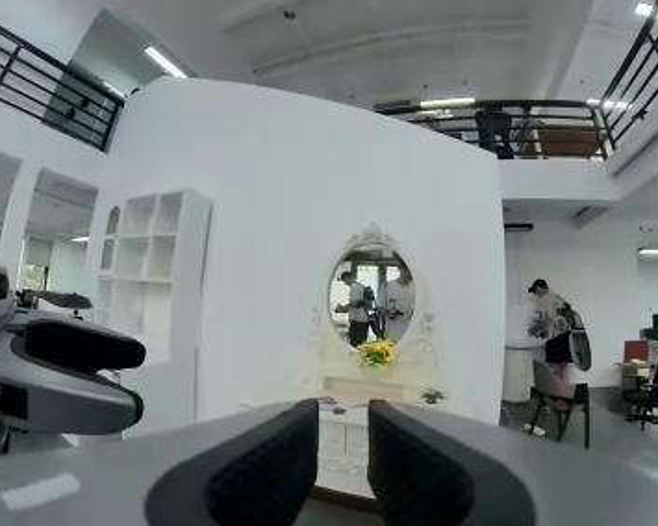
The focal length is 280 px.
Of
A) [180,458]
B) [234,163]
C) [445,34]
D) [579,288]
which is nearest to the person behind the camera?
[180,458]

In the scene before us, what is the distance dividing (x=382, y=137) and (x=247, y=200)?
3.241 ft

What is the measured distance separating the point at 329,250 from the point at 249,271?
57.0cm

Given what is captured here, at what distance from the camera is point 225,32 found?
409.6 cm

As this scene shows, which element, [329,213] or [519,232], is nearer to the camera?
[329,213]

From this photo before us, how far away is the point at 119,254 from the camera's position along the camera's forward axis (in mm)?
1939

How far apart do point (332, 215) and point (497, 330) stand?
1077 millimetres

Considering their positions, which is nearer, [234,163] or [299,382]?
[299,382]

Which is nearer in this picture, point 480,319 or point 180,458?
point 180,458

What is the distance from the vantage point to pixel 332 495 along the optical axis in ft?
4.493

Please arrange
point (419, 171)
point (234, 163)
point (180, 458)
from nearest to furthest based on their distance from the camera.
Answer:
point (180, 458) < point (419, 171) < point (234, 163)

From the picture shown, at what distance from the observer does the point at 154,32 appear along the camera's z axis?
314.0 cm

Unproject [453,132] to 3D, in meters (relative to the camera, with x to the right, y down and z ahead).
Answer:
(1.536, -1.637, 3.108)

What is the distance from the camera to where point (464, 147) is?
1421mm

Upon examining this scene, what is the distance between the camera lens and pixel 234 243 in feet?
6.119

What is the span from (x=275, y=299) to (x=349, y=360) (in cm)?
58.6

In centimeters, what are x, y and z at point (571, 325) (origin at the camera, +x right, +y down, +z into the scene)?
(258.9, 67.3, 236.1)

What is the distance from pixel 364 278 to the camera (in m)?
1.487

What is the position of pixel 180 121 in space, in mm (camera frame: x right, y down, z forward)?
(-1458, -1378, 2402)

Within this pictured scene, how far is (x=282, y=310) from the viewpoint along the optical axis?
1625 mm

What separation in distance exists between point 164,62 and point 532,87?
6303 millimetres

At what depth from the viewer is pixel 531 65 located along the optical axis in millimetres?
3480

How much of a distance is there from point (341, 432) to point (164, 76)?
4020 mm
